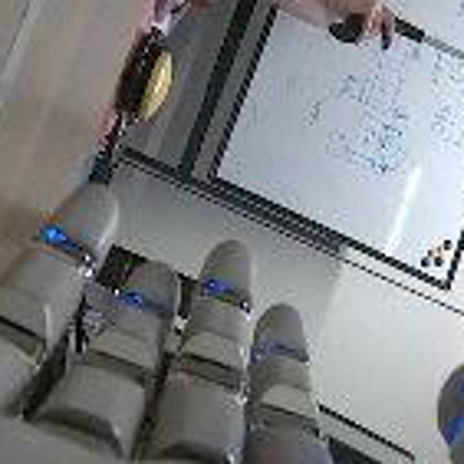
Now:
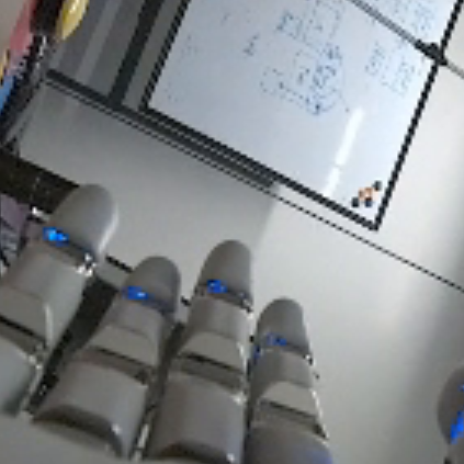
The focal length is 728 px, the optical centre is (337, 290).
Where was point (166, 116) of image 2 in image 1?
[234, 185]
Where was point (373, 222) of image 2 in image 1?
[443, 281]
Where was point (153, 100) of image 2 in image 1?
[221, 169]
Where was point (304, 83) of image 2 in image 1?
[370, 145]
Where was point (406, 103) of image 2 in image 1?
out of view
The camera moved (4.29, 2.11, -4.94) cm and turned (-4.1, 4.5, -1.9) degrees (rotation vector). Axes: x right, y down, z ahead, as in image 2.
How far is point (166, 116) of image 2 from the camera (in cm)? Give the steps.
In image 1: (234, 185)
Lens distortion: small, but non-square pixels can throw off triangulation
Depth by eye ≈ 209.9 cm
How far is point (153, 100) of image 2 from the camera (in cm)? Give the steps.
In image 1: (221, 169)
Lens distortion: small, but non-square pixels can throw off triangulation
Depth by eye ≈ 208.4 cm
